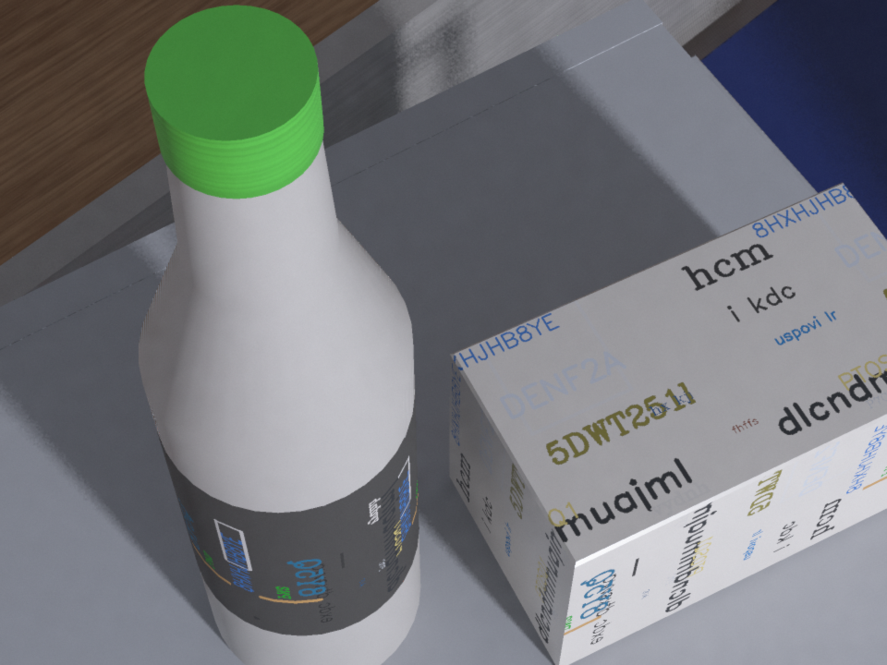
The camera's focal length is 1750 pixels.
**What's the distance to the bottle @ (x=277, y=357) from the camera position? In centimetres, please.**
~34.9cm

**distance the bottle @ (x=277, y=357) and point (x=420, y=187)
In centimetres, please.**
~23.2cm

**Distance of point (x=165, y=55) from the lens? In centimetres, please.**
~30.4cm

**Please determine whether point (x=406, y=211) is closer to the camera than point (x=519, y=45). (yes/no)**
yes

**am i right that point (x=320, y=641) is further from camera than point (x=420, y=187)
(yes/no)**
no

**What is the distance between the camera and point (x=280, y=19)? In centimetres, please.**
~30.9cm

